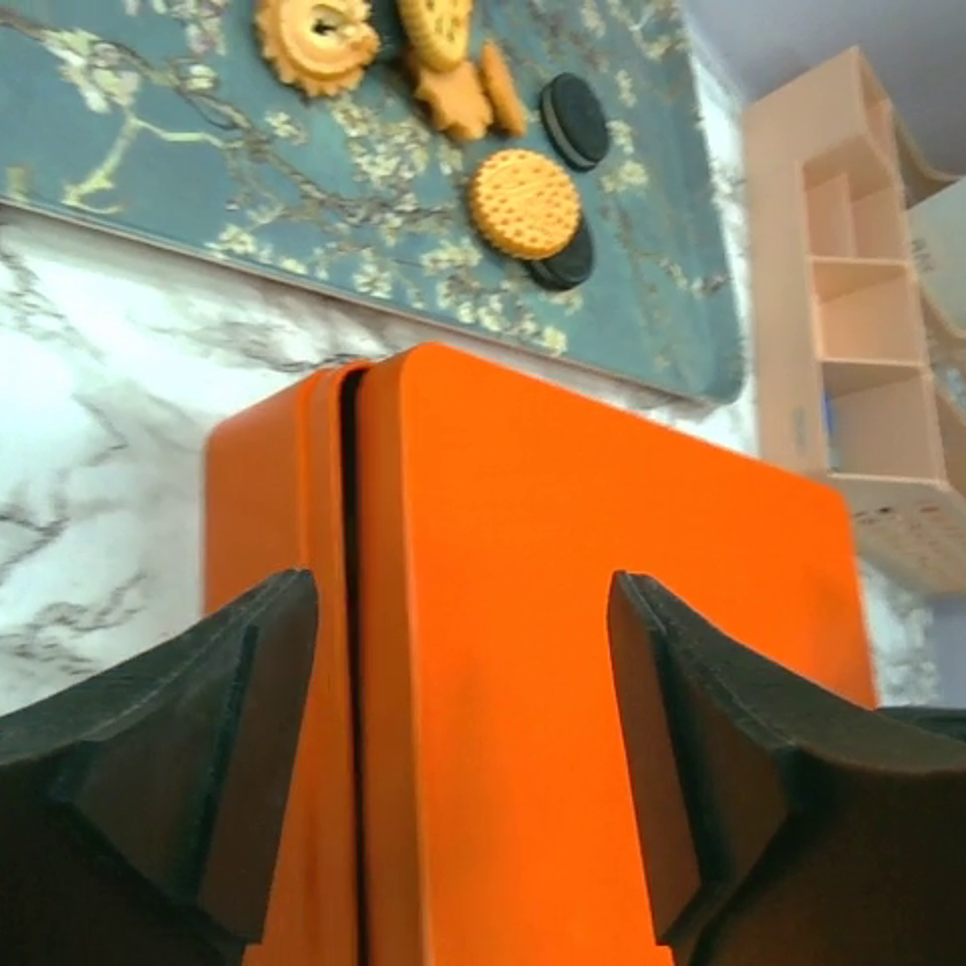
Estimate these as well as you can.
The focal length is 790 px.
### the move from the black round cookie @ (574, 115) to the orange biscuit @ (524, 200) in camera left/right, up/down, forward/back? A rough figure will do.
left by 3 cm; down by 6 cm; back by 6 cm

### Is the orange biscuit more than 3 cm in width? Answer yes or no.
yes

